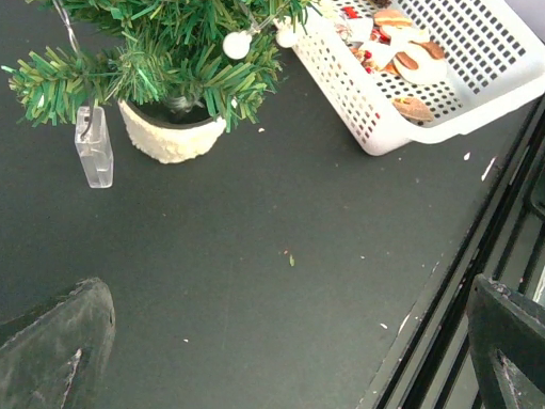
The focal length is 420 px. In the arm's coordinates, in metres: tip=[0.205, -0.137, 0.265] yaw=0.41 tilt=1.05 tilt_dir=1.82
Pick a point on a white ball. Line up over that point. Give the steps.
White ball: at (238, 42)
Going straight down, the gripper lands at: (196, 388)
Error right in the picture ≈ -0.014 m, ignoring height (the point only appears right of the landing spot because of the viewpoint)
Error up in the picture ≈ 0.162 m
Picture right, in the arm's axes = (cos(yaw), sin(yaw)) = (cos(0.41), sin(0.41)) = (0.917, 0.399)
Picture up, in the arm's axes = (-sin(yaw), cos(yaw)) = (-0.399, 0.917)
Move = error right * picture right + error up * picture up = -0.014 * (0.917, 0.399) + 0.162 * (-0.399, 0.917) = (-0.077, 0.143) m
New position = tip + move = (0.205, -0.137) + (-0.077, 0.143) = (0.128, 0.006) m
Length of the move = sqrt((-0.077)^2 + 0.143^2) = 0.162 m
Lined up before moving (within 0.02 m)? 0.162 >= 0.02, so no
